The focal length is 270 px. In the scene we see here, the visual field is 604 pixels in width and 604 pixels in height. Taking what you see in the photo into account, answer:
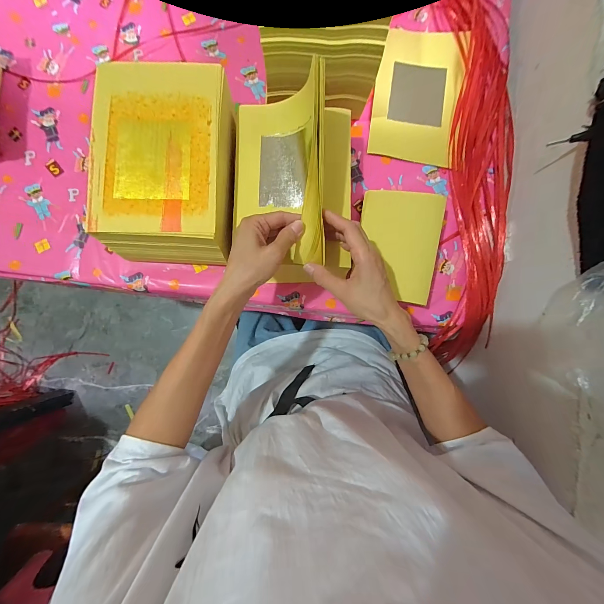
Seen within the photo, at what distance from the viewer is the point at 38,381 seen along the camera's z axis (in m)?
1.109

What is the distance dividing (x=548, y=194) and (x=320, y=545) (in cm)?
48.3

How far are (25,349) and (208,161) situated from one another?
53.78 inches

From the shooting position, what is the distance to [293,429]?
304 millimetres

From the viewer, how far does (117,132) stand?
340mm

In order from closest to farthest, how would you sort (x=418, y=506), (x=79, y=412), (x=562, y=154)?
(x=418, y=506), (x=562, y=154), (x=79, y=412)

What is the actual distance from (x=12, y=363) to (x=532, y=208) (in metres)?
1.727

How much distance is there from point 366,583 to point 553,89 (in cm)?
61.0

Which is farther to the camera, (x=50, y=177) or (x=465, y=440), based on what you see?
(x=50, y=177)

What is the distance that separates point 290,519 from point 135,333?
121.3 cm

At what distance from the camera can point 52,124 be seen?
1.432 feet

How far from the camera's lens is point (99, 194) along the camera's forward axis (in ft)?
1.084

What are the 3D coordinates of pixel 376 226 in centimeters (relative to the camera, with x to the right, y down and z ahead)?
(11.5, -11.7, 41.7)

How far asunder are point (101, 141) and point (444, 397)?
20.66 inches

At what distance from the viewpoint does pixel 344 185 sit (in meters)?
0.380

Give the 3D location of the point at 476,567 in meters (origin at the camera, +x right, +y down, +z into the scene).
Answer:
(0.111, 0.169, 0.172)

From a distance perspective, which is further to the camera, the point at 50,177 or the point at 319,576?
the point at 50,177

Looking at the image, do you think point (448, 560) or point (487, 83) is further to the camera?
point (487, 83)

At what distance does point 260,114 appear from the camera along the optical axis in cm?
37.7

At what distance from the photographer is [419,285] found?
0.392 meters

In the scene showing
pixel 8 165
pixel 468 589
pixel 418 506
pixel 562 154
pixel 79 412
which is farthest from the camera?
pixel 79 412

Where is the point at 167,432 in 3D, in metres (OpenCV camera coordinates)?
(-0.147, 0.143, 0.296)

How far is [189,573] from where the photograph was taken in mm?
184
